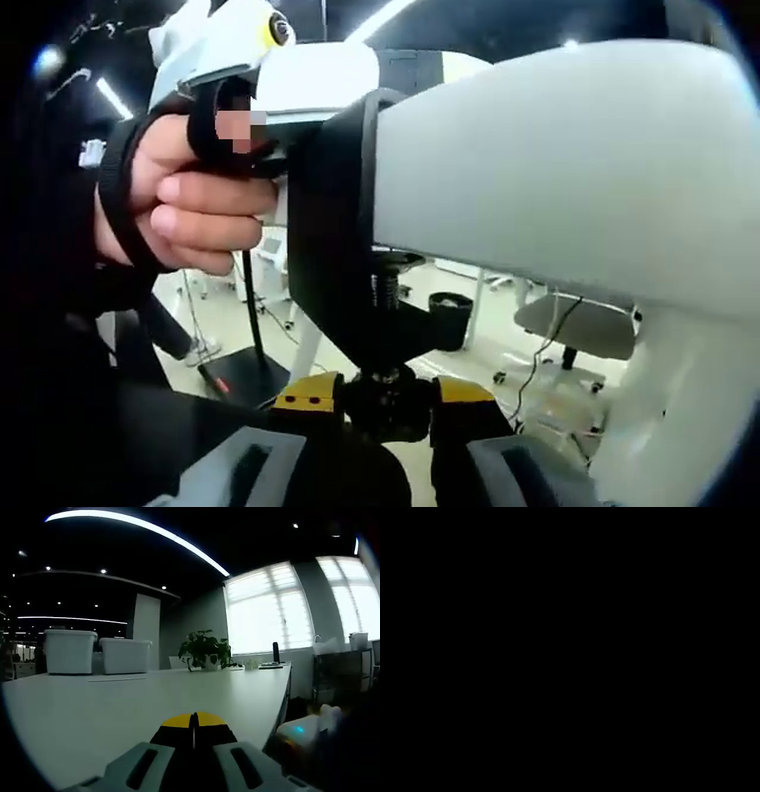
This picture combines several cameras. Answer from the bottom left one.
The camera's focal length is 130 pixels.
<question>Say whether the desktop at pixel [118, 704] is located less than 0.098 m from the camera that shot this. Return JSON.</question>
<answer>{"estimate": false}</answer>
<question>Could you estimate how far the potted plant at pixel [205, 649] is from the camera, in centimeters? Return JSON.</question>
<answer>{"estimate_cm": 93.3}</answer>
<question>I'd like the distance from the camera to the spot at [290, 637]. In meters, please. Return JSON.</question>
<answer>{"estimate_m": 1.643}</answer>
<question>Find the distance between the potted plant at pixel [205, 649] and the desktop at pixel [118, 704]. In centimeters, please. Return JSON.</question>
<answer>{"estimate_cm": 78.2}</answer>
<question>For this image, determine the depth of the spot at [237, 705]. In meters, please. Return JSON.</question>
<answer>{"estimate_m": 0.185}</answer>
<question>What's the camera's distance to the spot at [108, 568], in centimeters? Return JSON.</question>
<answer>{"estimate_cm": 210.0}</answer>
